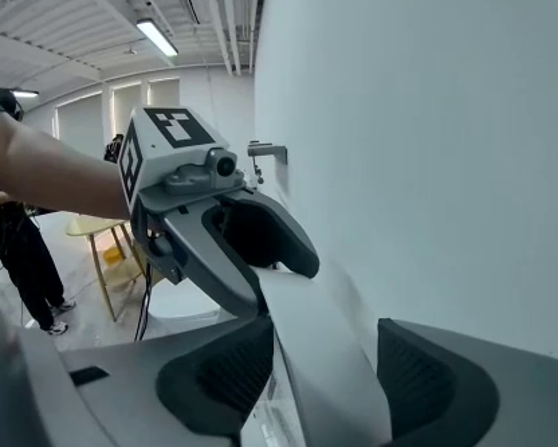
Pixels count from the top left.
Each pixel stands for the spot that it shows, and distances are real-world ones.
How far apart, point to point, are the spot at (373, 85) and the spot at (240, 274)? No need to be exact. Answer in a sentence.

The real-world distance between the spot at (373, 85) and the spot at (240, 274) is approximately 0.17 m.

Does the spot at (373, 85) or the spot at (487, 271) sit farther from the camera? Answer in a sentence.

Out of the spot at (373, 85) and the spot at (487, 271), the one further from the camera is the spot at (373, 85).

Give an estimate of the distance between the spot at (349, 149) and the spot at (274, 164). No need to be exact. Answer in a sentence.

In the real scene, the spot at (349, 149) and the spot at (274, 164) are separated by 0.66 m, point to point.

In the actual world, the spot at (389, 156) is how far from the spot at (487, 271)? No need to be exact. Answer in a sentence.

Measured point to point, the spot at (389, 156) and the spot at (487, 271) are 0.10 m apart.

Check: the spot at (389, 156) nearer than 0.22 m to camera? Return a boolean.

true

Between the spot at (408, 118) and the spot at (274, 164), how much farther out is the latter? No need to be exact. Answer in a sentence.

With the spot at (408, 118) set to zero depth, the spot at (274, 164) sits at 0.72 m.

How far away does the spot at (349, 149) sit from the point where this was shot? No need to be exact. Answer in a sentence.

Relative to the camera, the spot at (349, 149) sits at a depth of 0.19 m.

